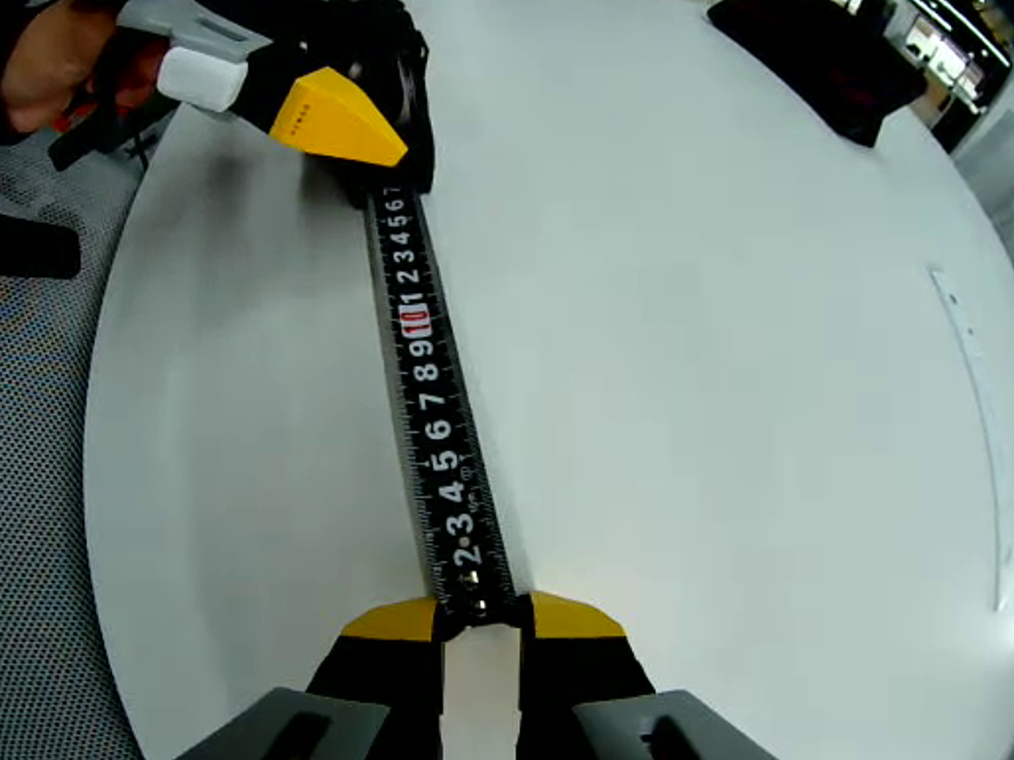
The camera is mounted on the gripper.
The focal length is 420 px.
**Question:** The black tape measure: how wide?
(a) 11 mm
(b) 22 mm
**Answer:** b

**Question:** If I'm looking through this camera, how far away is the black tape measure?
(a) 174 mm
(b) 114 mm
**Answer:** b

